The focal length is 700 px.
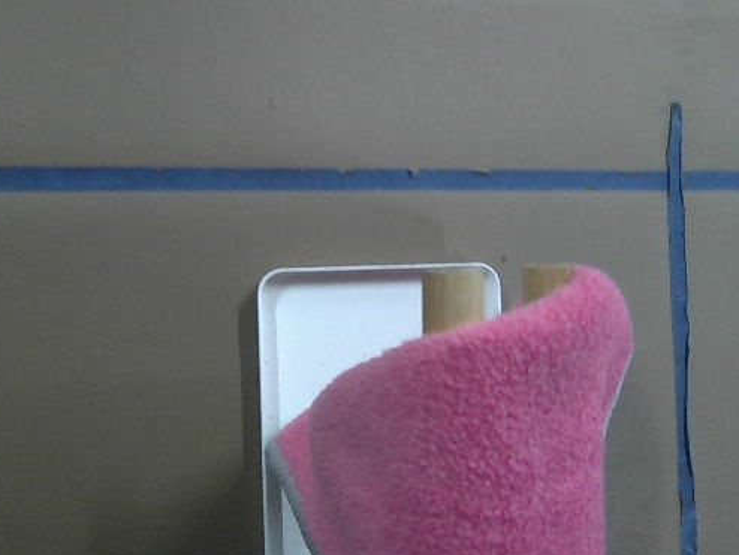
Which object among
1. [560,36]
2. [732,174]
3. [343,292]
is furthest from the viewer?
[732,174]

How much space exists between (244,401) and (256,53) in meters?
0.147

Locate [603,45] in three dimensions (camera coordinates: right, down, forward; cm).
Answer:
(11.2, -11.1, 33.5)

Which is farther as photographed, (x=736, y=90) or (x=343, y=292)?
(x=736, y=90)

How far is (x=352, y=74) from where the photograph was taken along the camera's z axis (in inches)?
11.95

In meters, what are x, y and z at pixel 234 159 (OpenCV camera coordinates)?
(-0.057, -0.049, 0.290)

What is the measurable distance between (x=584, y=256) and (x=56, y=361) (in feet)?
0.774

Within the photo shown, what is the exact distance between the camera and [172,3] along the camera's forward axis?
0.285 meters

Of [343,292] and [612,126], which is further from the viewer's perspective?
[612,126]

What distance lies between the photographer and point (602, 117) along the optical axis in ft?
1.095

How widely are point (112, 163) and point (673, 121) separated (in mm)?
263

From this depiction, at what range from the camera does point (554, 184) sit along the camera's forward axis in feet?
1.073

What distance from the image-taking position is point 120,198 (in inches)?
10.96

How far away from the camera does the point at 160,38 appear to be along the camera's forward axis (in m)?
0.284

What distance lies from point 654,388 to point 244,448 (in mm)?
197

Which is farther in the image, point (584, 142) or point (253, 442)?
point (584, 142)

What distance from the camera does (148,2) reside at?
0.283 m

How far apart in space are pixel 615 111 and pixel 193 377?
23.1 centimetres

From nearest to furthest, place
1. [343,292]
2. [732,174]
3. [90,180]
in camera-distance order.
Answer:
[90,180] → [343,292] → [732,174]

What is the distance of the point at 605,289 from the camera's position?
18.8 centimetres

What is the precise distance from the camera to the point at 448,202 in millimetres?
314

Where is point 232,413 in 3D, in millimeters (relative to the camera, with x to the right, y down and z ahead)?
(-57, 57, 288)

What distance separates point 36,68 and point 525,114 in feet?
0.688
